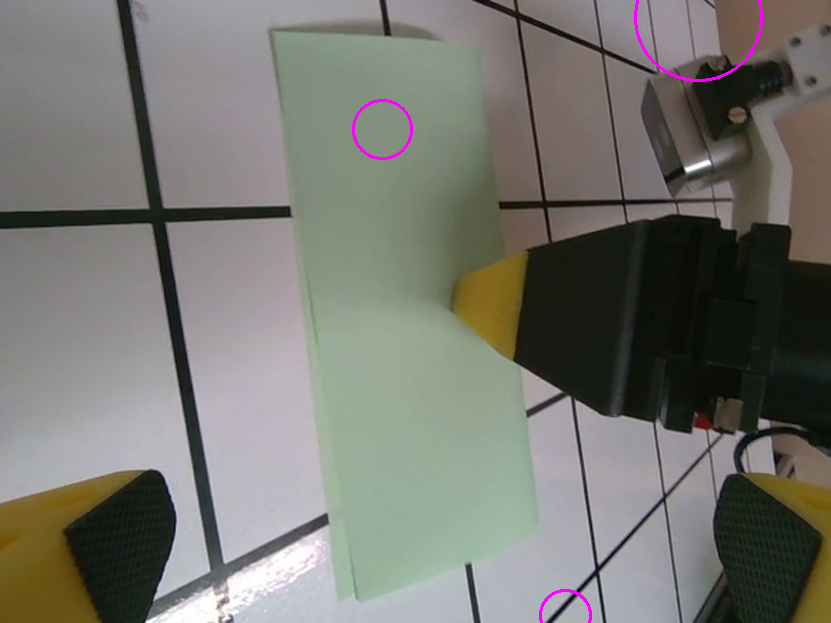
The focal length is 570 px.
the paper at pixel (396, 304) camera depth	214 mm
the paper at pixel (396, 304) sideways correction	left: 17 mm
